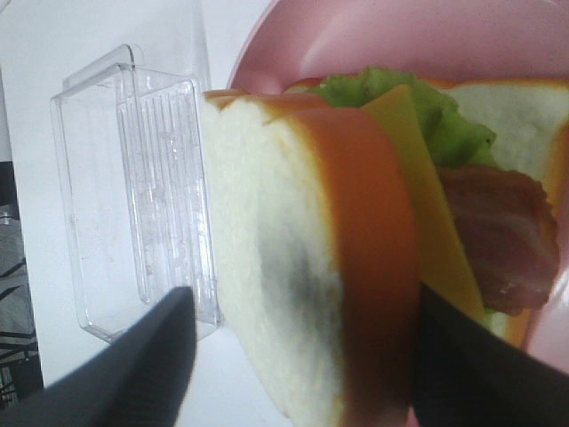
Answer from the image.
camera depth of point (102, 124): 39.9 centimeters
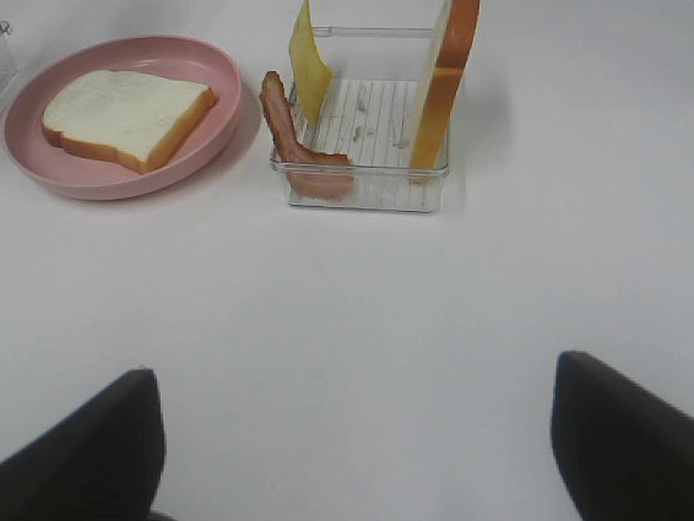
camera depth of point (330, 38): 56.4 centimeters
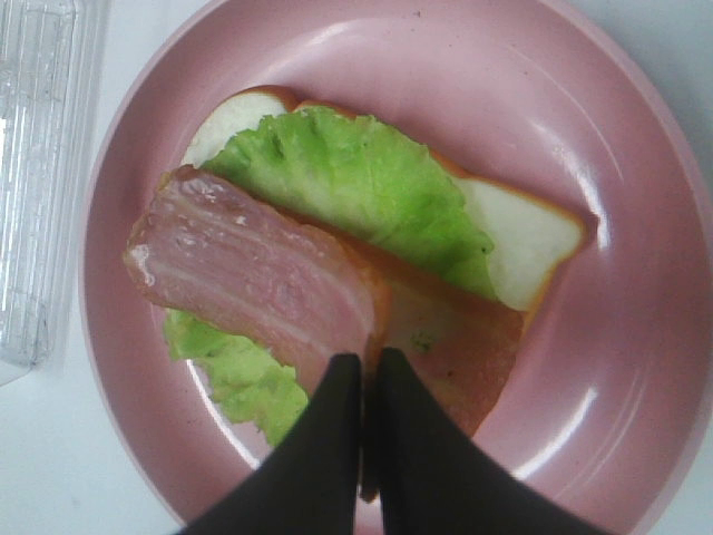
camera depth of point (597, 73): 14.7 centimeters
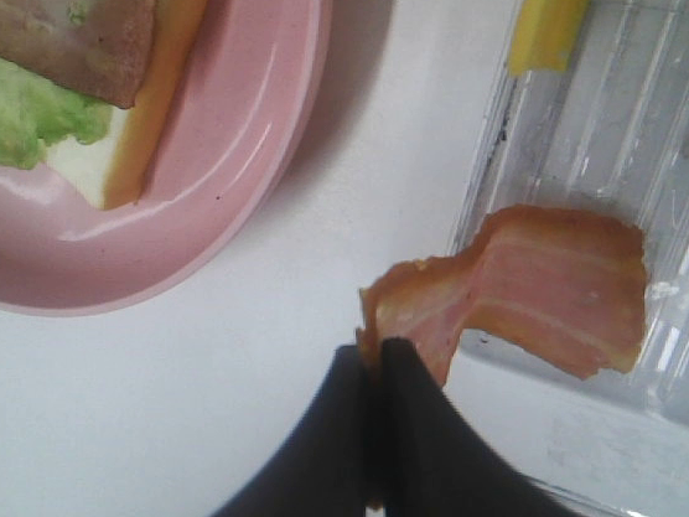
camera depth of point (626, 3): 16.3 centimeters
